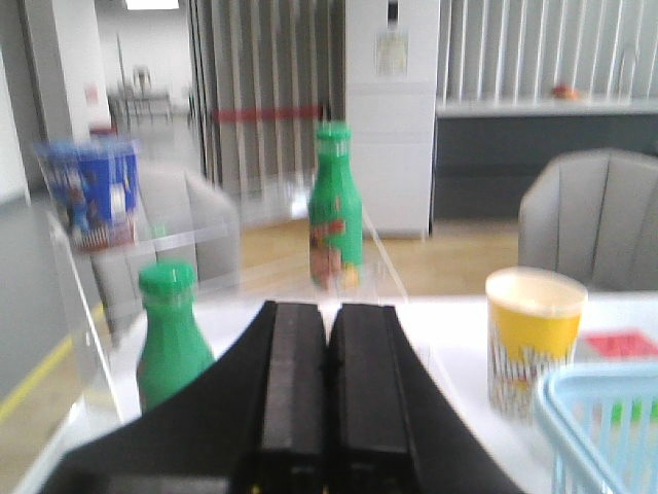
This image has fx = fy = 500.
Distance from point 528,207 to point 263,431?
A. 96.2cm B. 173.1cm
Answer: B. 173.1cm
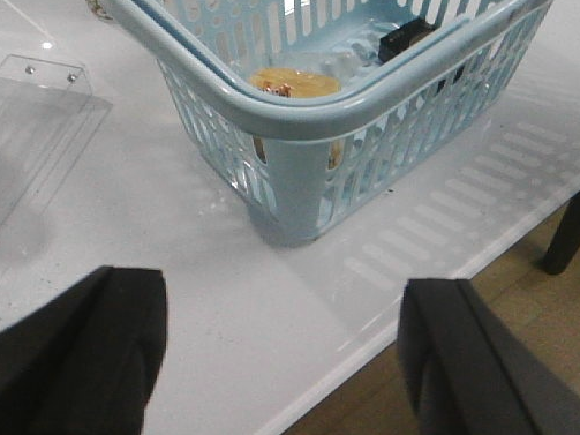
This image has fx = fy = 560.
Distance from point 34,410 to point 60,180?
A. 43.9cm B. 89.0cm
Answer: A. 43.9cm
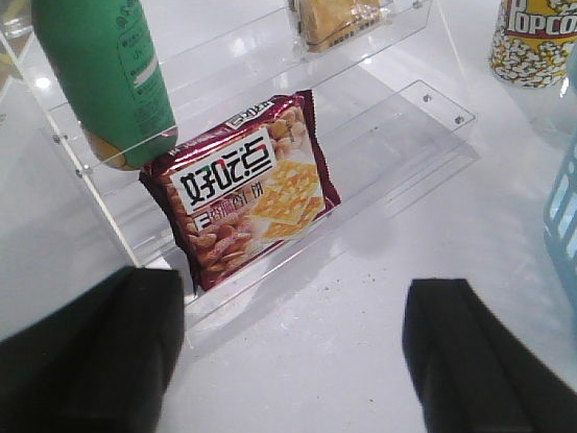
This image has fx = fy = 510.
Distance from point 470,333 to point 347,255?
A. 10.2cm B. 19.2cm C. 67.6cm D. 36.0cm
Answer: D. 36.0cm
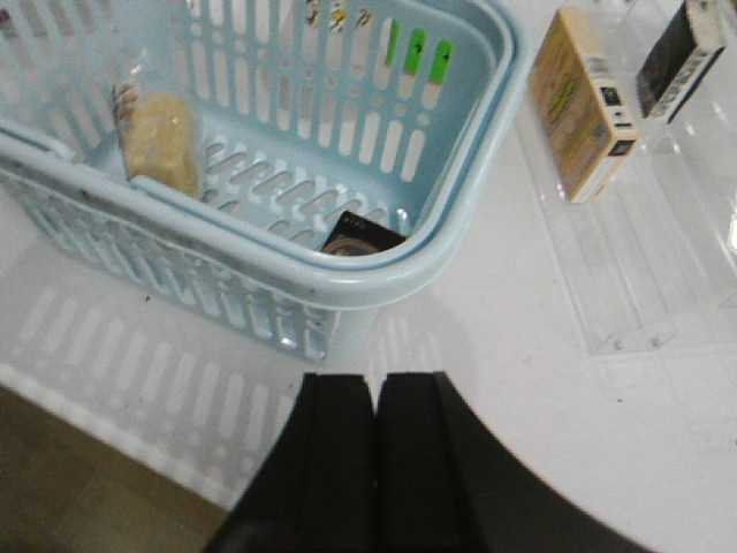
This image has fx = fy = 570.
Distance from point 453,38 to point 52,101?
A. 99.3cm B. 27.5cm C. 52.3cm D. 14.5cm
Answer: B. 27.5cm
